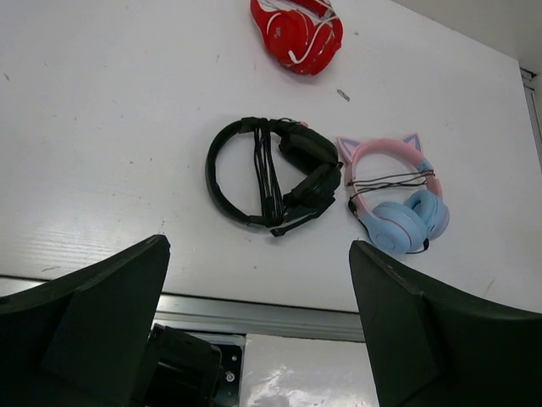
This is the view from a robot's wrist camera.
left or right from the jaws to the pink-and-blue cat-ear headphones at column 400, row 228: right
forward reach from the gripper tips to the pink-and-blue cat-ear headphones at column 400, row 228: 0.208 m
